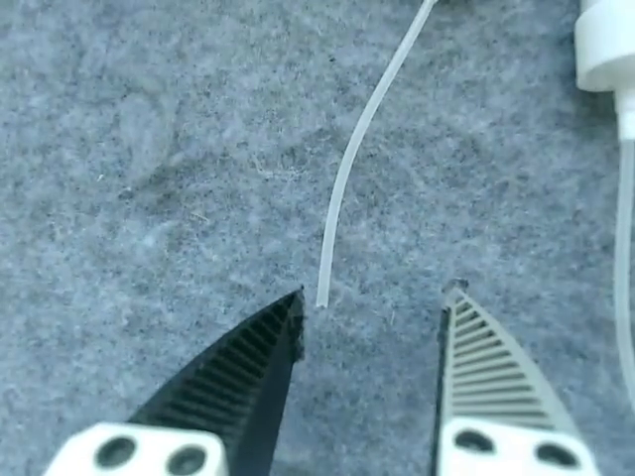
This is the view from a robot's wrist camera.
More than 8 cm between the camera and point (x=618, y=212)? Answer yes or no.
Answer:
yes
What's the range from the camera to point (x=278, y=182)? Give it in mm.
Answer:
170
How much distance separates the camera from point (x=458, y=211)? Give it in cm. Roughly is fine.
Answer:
16
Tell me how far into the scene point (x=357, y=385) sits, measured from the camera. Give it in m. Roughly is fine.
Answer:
0.16
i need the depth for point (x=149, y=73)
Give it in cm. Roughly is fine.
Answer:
18
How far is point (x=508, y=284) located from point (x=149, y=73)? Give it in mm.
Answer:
158
